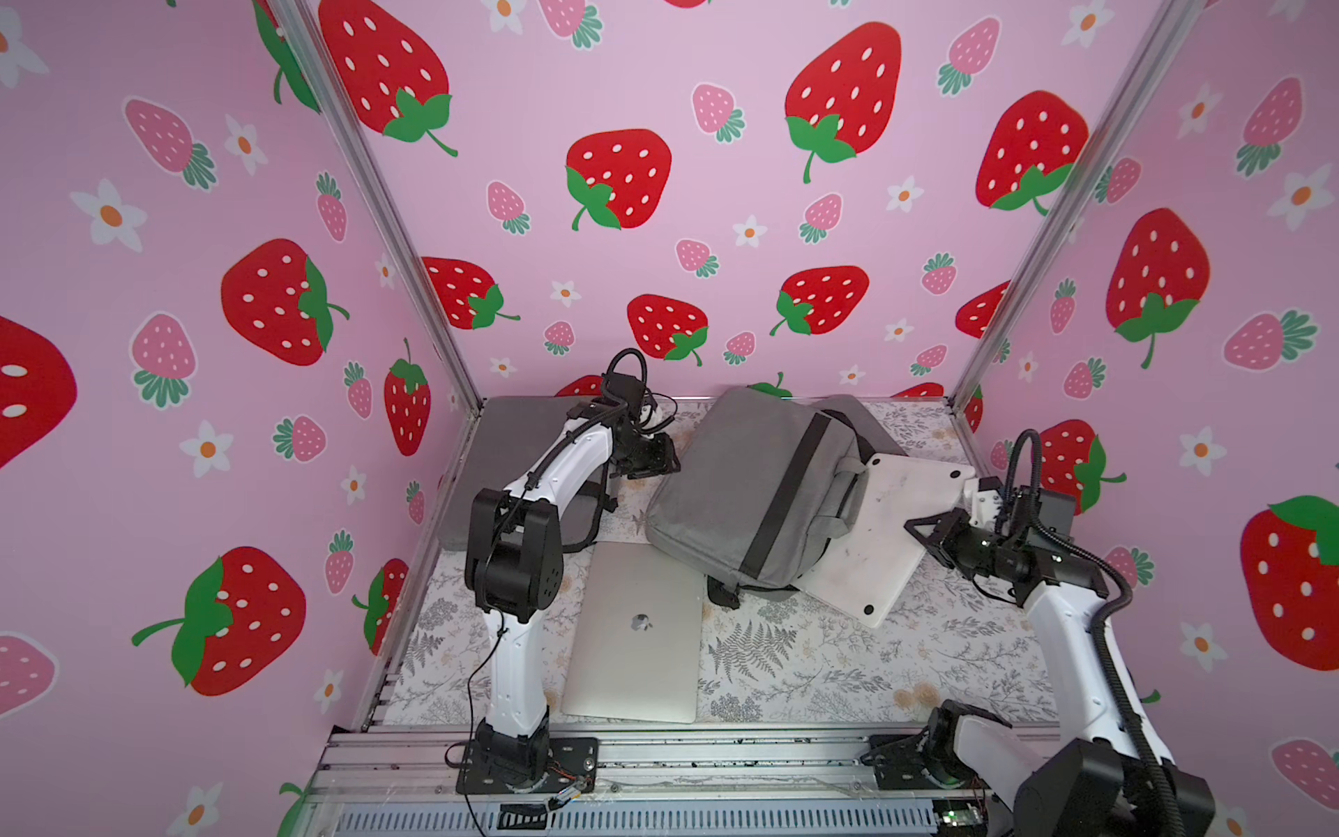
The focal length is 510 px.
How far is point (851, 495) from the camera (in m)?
0.937
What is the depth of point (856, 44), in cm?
73.4
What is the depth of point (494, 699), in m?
0.629
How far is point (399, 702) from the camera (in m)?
0.820
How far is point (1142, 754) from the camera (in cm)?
40.1
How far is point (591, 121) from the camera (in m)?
0.817
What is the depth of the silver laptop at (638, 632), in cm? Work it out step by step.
Actual span: about 23.2 cm
Endpoints: (572, 627), (703, 636)
Span in the image = sqrt((703 - 572)^2 + (636 - 627)^2) = 131 px
Depth = focal length * actual span / span in the image = 510 * 23.2 / 131 = 90.3 cm
